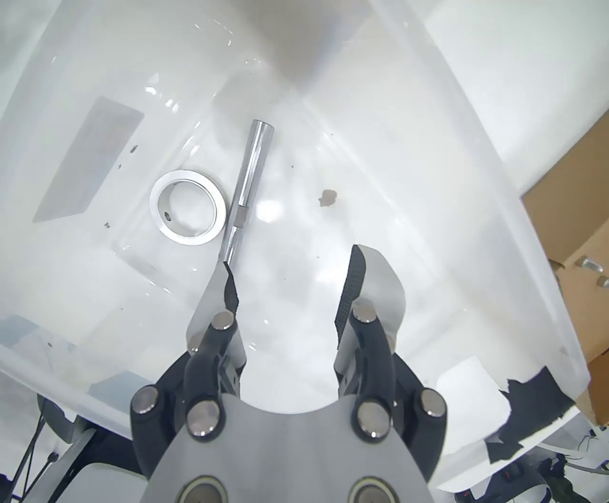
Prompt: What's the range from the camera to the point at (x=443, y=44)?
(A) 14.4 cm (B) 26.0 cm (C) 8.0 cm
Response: A

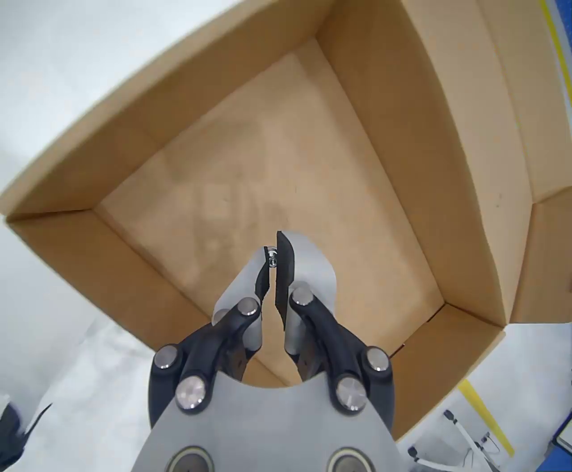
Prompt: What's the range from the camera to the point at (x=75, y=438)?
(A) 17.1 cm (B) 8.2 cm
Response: A

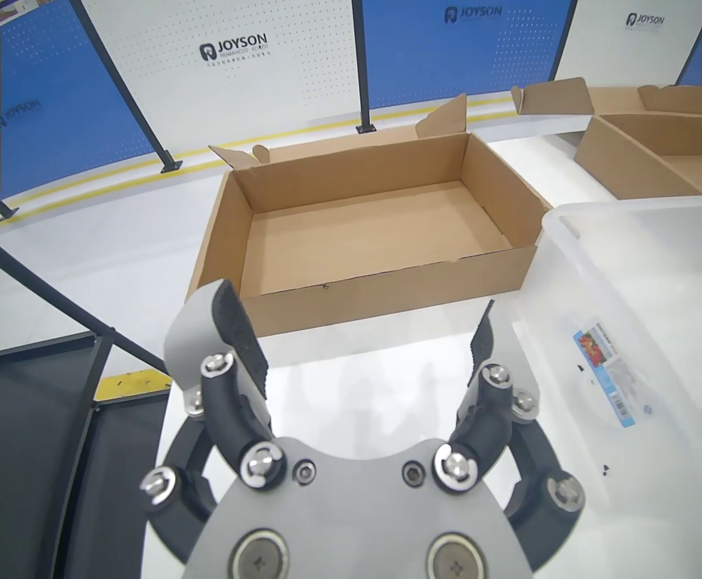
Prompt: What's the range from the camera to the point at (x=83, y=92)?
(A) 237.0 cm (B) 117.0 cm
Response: B

